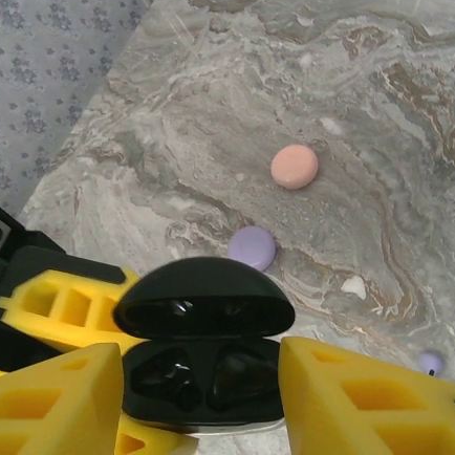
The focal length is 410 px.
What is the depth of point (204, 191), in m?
0.493
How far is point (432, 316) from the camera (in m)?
0.321
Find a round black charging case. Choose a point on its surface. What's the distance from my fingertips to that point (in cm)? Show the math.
Where the fingertips would meet: pixel (200, 358), depth ≈ 9.4 cm
Round black charging case: pixel (204, 373), depth ≈ 10.2 cm
Ahead = object depth − fingertip depth = 10.2 − 9.4 = 0.8 cm
Right of the fingertips ≈ 0.1 cm
Down from the fingertips ≈ 0.7 cm
Total distance = √(ahead² + right² + down²) = √(0.8² + 0.1² + 0.7²) = 1.1 cm
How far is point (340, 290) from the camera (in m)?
0.364
